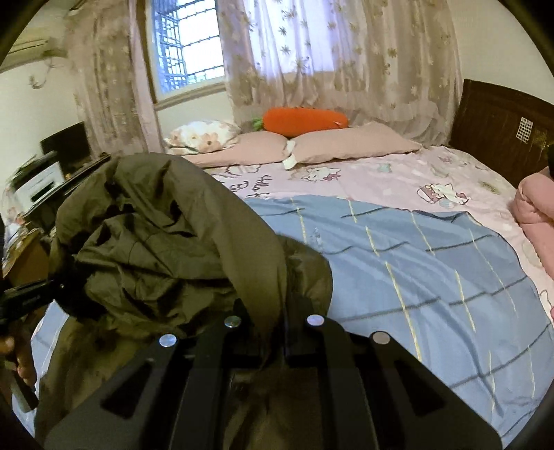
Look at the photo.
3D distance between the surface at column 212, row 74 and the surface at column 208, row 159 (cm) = 81.4
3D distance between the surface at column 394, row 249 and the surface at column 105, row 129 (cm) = 193.5
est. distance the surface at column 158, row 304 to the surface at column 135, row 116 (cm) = 153.9
